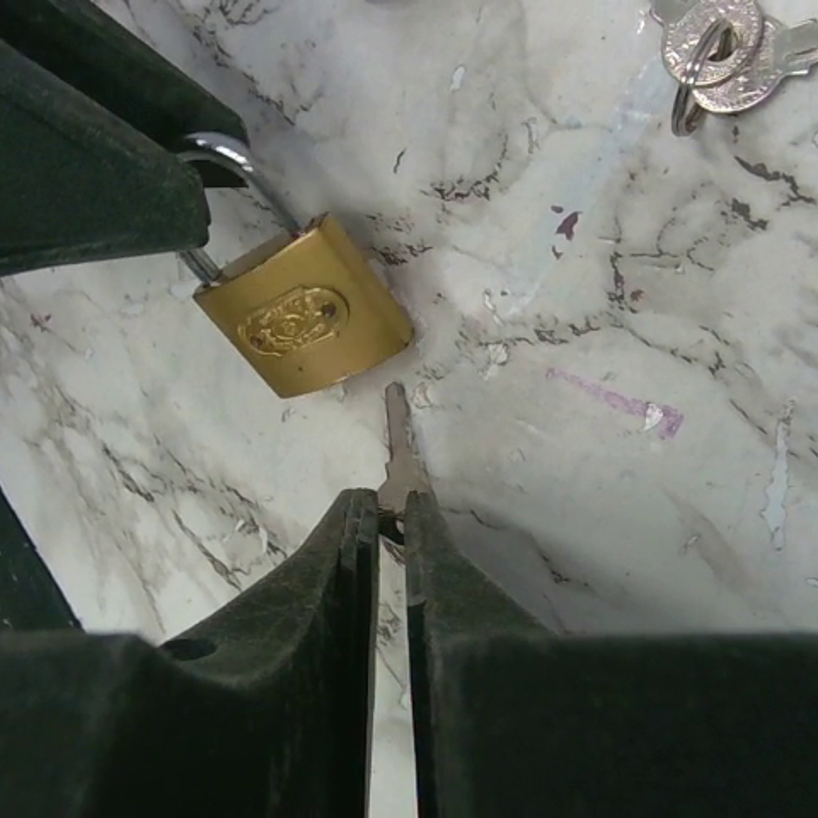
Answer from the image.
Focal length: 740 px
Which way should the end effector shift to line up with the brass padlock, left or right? left
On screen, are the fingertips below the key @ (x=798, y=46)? yes
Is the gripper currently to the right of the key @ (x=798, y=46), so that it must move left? no
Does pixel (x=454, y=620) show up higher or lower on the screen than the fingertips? lower
